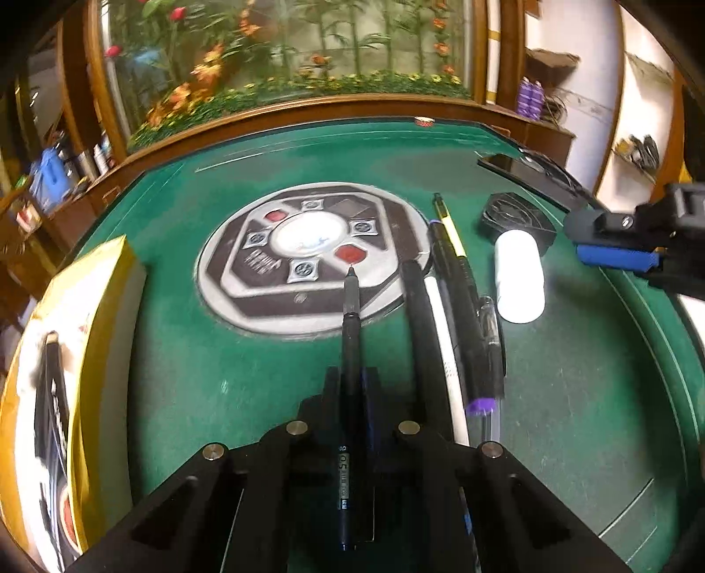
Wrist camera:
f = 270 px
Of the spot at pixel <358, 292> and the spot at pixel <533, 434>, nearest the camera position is the spot at pixel <533, 434>.
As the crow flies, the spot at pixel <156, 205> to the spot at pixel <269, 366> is 34.0 centimetres.
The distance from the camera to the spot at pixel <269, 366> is 13.9 centimetres.
